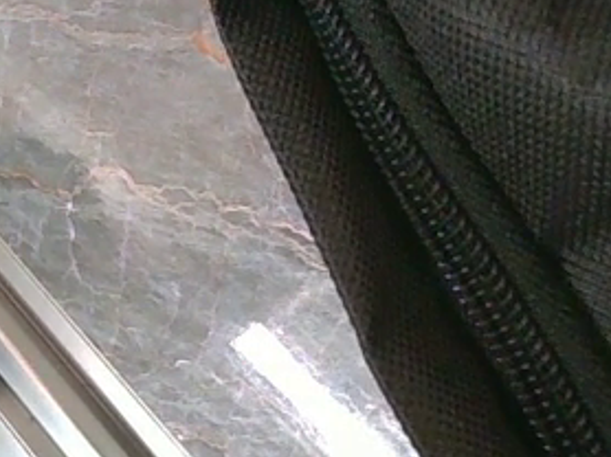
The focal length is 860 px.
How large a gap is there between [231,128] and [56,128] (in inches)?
2.38

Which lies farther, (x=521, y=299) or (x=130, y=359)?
(x=130, y=359)

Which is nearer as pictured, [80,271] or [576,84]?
[576,84]

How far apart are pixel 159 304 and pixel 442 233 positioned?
0.118m

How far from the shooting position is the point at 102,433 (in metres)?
0.247

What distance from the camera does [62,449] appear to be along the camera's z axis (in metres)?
0.252

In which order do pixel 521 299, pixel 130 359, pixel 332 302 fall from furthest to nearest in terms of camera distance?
pixel 130 359, pixel 332 302, pixel 521 299

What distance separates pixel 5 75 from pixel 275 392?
0.132 m

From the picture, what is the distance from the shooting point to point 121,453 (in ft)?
0.798

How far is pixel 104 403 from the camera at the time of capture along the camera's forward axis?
248 millimetres

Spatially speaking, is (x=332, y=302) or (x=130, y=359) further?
(x=130, y=359)

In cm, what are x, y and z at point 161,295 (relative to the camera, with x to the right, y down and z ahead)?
(-4.0, 1.9, 24.2)

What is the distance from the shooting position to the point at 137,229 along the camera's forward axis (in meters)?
0.248

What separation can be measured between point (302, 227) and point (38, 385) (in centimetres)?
9.8

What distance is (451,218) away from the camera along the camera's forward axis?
14.5cm

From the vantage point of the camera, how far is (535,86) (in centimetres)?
15.9

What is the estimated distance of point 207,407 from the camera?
0.233 m

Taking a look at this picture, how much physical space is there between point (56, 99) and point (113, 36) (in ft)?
0.087

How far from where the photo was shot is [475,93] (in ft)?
0.526

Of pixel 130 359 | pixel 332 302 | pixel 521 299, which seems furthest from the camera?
pixel 130 359

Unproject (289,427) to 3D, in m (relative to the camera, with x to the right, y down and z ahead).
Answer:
(-0.004, 0.052, 0.222)

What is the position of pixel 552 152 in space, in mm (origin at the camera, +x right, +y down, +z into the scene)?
(46, -14, 159)
